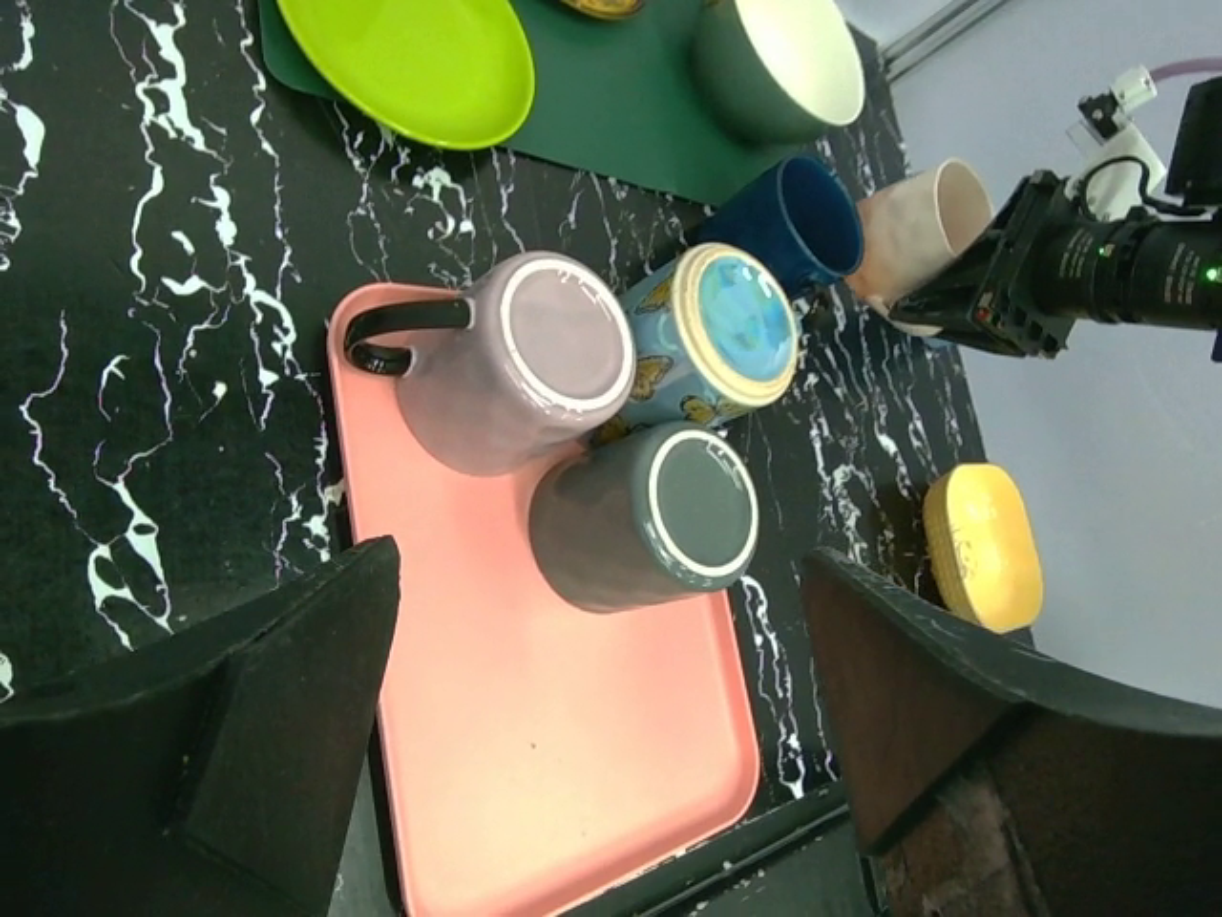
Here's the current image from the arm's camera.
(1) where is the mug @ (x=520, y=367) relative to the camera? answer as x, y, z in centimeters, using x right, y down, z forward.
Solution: (-3.8, -4.0, 30.6)
